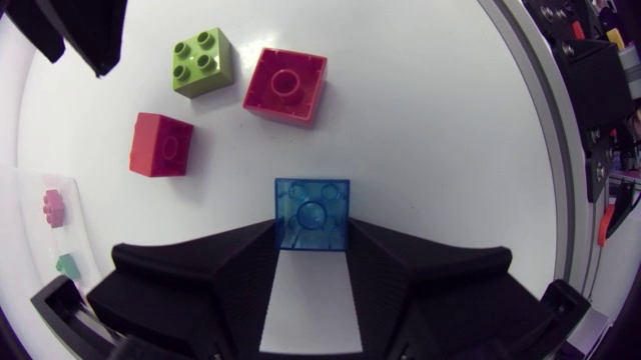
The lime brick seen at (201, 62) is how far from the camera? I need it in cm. About 10.3 cm.
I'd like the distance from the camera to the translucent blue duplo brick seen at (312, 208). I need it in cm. About 9.6 cm.
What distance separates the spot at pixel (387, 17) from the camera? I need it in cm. About 11.5 cm.
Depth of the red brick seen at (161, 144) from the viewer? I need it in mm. About 97 mm.
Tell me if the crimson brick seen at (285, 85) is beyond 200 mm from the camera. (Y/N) N.
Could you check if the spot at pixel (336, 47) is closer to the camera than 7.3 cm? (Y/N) N.
